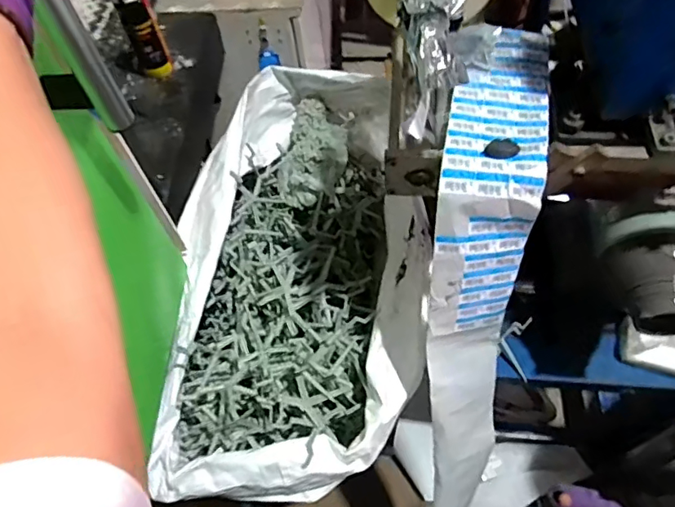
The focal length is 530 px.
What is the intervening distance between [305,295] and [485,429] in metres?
0.353

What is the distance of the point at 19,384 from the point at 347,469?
25.06 inches

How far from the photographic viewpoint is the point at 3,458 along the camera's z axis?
0.646 feet

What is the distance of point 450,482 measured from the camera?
826 millimetres

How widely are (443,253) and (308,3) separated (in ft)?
4.179

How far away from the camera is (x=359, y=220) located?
0.961 m

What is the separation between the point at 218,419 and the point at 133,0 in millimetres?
801

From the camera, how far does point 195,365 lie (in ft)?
2.752

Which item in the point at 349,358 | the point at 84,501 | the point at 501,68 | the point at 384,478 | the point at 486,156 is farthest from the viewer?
the point at 384,478

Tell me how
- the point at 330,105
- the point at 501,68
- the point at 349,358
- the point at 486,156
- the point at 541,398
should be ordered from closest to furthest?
the point at 486,156 < the point at 501,68 < the point at 349,358 < the point at 330,105 < the point at 541,398

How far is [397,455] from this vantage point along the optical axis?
134.5 centimetres

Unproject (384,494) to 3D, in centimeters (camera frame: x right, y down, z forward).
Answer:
(12.2, 61.3, 134.7)

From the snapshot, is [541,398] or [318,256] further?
[541,398]

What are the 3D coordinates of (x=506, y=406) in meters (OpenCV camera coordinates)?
(0.492, 0.443, 1.518)

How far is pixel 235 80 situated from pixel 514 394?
46.93 inches

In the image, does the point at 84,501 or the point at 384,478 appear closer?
the point at 84,501

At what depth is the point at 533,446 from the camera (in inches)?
51.13

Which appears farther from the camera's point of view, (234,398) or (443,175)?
(234,398)

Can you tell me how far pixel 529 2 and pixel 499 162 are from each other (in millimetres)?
549

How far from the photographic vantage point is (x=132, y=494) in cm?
19.4

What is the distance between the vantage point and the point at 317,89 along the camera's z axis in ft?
3.505

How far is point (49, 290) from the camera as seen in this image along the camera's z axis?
0.229 meters

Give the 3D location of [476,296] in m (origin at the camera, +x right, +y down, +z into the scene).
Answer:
(0.175, 0.054, 0.656)
